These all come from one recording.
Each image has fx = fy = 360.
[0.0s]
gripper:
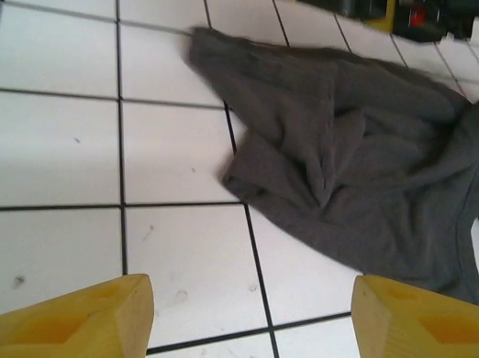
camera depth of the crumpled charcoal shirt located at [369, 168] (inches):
14.9
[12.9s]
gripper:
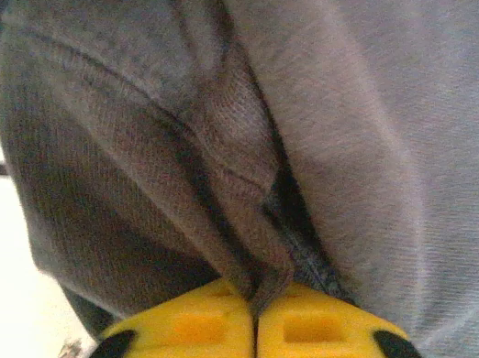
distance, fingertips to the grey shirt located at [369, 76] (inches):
2.5
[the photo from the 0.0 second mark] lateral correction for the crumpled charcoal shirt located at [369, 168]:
right
